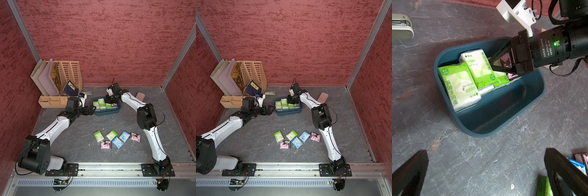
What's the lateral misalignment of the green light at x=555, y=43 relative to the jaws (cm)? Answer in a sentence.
It comes to 11.1 cm right.
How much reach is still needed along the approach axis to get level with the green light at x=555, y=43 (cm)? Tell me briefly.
Close to 14.4 cm.
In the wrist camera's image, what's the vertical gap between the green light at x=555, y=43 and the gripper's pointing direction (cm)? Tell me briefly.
Should be 5.4 cm up.
